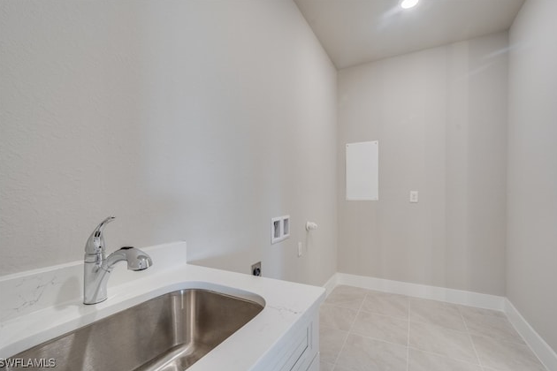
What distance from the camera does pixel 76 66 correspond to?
684 millimetres

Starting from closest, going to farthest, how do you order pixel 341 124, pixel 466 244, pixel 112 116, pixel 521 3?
pixel 112 116, pixel 521 3, pixel 466 244, pixel 341 124

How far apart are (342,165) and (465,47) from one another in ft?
5.18

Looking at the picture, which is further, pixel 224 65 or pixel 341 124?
pixel 341 124

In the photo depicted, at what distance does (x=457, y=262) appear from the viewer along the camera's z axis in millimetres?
2437

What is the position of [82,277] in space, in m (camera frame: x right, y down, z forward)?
(-0.53, 0.25, 0.68)

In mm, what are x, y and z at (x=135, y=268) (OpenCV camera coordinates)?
(-340, 198, 601)

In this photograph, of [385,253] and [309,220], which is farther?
[385,253]

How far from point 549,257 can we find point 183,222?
2.09 metres

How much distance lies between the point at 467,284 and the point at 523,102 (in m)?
1.64

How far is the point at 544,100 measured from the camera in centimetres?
162

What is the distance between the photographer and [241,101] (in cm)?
134

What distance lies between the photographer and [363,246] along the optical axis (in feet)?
9.25

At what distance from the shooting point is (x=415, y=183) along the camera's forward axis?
258 centimetres

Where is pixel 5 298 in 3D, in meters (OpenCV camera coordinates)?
(-0.59, 0.25, 0.55)

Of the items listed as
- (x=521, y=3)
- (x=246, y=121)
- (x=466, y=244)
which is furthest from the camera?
(x=466, y=244)

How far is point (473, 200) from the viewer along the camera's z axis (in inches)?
93.3

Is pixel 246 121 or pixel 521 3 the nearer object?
pixel 246 121

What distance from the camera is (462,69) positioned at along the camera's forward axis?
2.41 metres

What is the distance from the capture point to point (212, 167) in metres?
1.15

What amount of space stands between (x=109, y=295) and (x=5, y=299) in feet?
0.67

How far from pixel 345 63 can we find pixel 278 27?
53.6 inches

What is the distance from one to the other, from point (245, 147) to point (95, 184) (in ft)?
2.46
